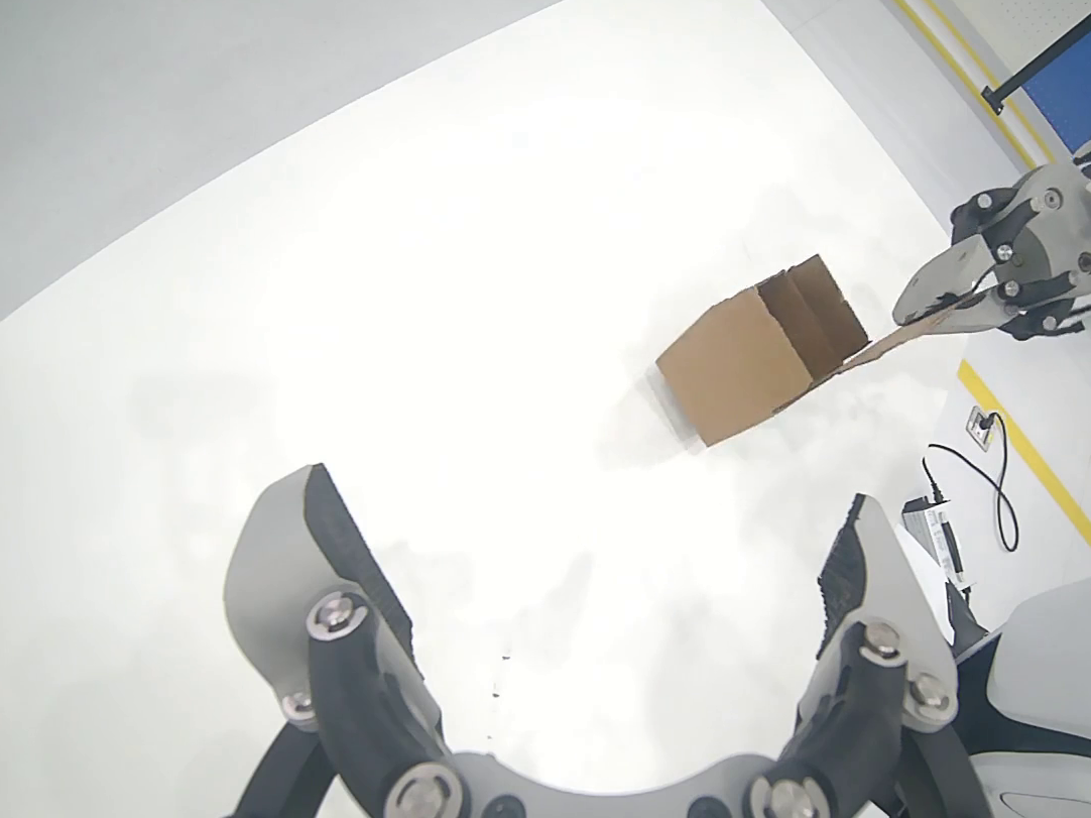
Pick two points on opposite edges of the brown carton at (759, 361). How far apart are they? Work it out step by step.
True span ≈ 8.4 cm
Opposite edges: (724, 299), (786, 408)
Span in pixels = √((786 − 724)² + (408 − 299)²) = 125 px
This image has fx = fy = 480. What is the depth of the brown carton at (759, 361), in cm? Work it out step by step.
Distance from the camera = focal length × true span ÷ span in pixels = 480 × 8.4 ÷ 125 = 32.3 cm
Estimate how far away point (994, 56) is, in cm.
209.8
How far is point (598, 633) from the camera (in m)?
0.336
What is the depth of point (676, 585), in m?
0.370
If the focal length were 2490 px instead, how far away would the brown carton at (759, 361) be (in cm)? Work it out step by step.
Distance from the camera = focal length × true span ÷ span in pixels = 2490 × 8.4 ÷ 125 = 167.3 cm
